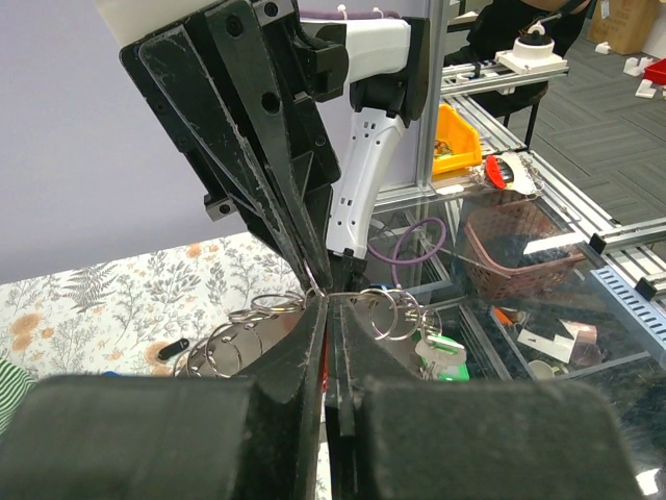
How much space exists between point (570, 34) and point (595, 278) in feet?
3.29

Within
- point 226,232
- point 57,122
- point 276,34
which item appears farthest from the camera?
point 226,232

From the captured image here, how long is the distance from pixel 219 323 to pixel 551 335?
51.0 centimetres

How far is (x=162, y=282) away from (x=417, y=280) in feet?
1.49

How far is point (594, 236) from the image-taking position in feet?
2.33

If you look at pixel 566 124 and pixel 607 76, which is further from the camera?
pixel 607 76

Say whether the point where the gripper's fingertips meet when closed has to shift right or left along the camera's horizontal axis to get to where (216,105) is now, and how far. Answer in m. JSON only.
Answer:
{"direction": "left", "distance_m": 0.046}

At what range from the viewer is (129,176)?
73.5 centimetres

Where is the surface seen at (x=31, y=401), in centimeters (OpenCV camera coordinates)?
(-2.5, 1.2, 3.2)

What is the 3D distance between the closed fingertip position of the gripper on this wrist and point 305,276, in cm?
2.1

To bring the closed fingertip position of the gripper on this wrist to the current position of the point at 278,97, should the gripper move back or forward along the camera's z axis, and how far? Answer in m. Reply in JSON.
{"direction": "forward", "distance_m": 0.022}

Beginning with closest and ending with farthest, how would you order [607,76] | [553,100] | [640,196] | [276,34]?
[276,34] < [640,196] < [553,100] < [607,76]

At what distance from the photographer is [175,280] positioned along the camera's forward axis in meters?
0.73

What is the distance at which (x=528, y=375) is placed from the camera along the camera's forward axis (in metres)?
0.55

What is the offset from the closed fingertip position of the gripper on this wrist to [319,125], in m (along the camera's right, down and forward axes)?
(-0.005, -0.086, 0.062)

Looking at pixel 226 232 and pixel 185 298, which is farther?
pixel 226 232

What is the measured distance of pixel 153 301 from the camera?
69.8 cm

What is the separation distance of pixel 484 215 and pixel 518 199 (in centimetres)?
9.3

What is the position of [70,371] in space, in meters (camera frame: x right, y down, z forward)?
(-0.403, 0.176, 0.607)

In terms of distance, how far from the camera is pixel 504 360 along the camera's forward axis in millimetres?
569

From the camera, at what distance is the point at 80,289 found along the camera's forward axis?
0.73 m

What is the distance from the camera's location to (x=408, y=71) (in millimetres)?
493

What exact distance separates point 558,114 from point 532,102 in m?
1.63

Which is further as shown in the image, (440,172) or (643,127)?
(643,127)

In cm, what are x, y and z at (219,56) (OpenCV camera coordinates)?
(-4.9, -8.3, 16.7)

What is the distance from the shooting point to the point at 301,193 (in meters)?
0.19

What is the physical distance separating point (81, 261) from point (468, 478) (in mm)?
959
